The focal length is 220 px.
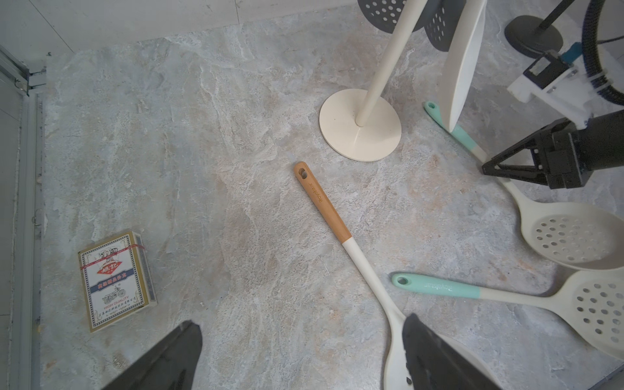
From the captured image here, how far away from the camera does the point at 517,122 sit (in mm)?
398

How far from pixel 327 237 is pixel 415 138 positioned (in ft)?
0.732

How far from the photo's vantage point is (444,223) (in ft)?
1.043

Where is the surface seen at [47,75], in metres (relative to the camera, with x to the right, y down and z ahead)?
(-0.413, -0.196, 0.353)

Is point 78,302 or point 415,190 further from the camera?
point 415,190

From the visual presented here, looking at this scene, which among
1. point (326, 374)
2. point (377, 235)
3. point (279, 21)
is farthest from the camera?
point (279, 21)

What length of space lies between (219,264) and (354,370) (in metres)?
0.195

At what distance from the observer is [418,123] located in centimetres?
37.8

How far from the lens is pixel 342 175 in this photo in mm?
331

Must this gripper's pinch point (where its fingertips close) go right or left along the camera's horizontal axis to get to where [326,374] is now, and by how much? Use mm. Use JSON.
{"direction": "right", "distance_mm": 25}

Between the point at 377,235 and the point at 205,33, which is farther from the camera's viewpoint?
the point at 205,33

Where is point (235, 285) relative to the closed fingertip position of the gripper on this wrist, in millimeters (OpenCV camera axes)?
(-83, 42, 170)

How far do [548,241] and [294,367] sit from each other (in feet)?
1.264

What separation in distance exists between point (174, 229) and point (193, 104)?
19.6 centimetres

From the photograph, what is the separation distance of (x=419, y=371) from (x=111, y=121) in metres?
0.452

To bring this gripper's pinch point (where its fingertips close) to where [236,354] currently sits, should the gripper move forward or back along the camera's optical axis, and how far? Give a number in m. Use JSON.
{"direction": "forward", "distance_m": 0.146}

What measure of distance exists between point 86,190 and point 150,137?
0.340 ft

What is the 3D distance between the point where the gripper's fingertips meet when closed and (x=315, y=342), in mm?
186

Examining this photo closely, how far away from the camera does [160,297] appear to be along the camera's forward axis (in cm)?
25.4

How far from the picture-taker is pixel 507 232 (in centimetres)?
32.2

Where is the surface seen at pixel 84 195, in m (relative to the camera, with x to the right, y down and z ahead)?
(-0.290, -0.011, 0.288)

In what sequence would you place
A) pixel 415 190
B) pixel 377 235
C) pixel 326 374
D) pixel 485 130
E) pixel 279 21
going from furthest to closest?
pixel 279 21 → pixel 485 130 → pixel 415 190 → pixel 377 235 → pixel 326 374

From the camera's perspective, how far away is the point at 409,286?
0.273 m

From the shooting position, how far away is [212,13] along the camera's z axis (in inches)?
16.53

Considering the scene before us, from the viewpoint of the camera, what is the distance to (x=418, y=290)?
27.4 cm

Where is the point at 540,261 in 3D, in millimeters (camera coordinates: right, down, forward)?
(339, 76, 311)

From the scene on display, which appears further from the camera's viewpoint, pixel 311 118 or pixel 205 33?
pixel 205 33
